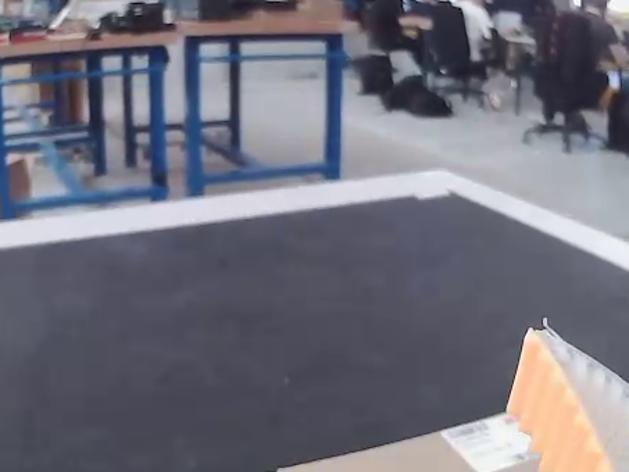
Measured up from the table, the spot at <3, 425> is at 0.000 metres.
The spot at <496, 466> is 0.088 metres above the table.
